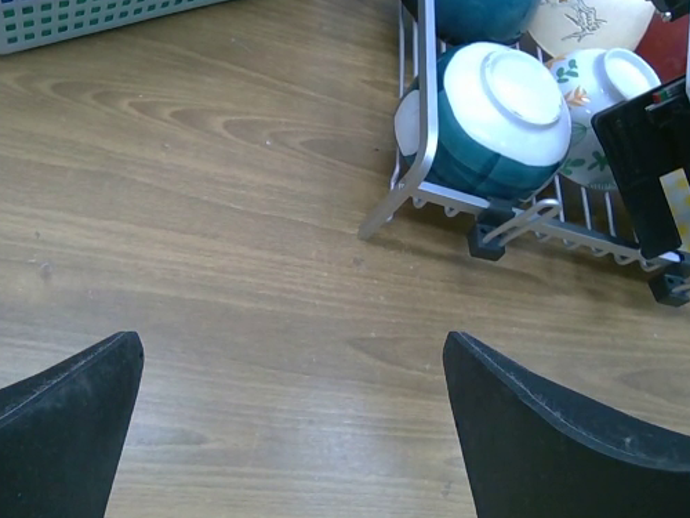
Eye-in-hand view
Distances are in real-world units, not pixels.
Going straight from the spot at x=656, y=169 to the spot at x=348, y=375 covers 22.4 centimeters.
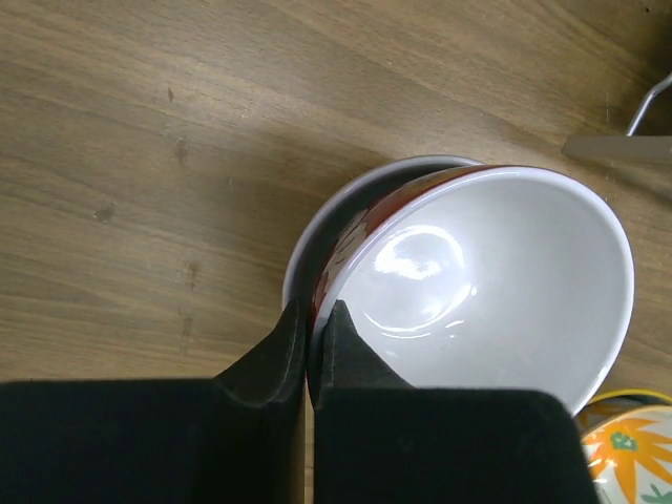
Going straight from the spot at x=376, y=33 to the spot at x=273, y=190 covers 8.9 centimeters.
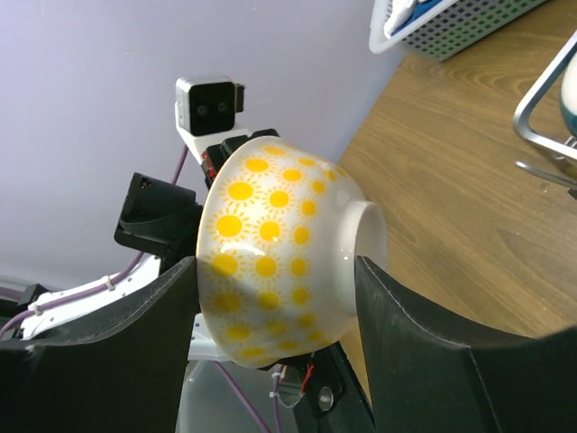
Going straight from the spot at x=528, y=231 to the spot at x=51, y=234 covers 74.8 centimeters.
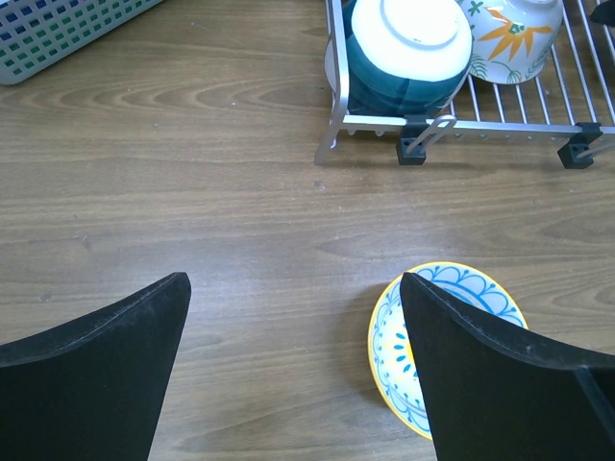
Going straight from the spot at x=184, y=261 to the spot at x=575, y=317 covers 34.8 centimeters.
